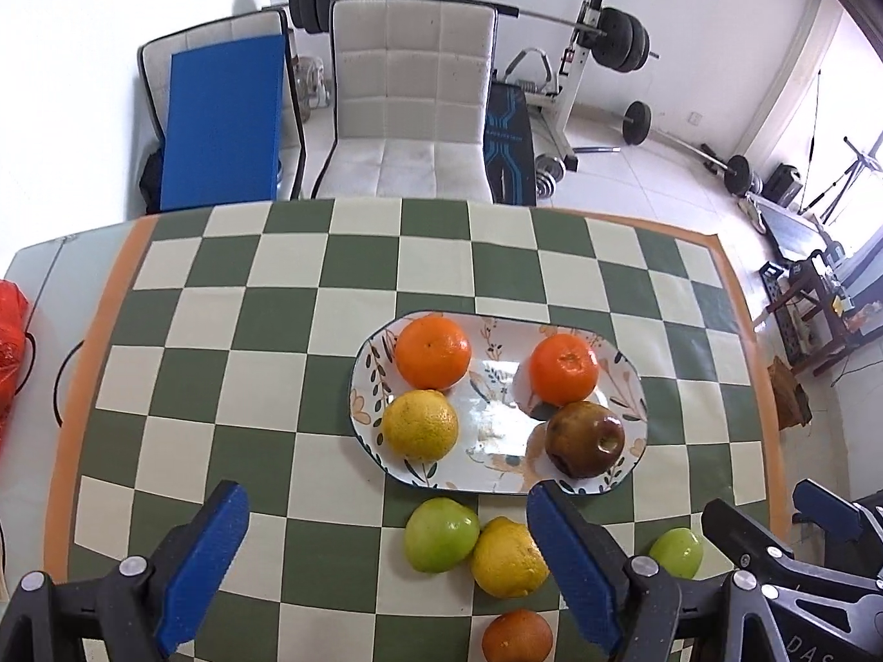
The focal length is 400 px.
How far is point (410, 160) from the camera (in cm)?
89.8
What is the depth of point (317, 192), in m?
0.840
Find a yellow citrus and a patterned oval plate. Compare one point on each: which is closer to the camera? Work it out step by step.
Yellow citrus: pixel (420, 424), depth ~ 27.5 cm
Patterned oval plate: pixel (629, 380), depth ~ 32.7 cm
Comparison: 27.5 < 32.7
Closer: yellow citrus
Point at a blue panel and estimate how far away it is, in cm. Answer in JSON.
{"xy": [221, 124], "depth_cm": 71.6}
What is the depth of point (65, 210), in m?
0.560
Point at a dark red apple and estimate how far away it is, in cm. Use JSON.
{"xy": [585, 440], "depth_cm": 26.9}
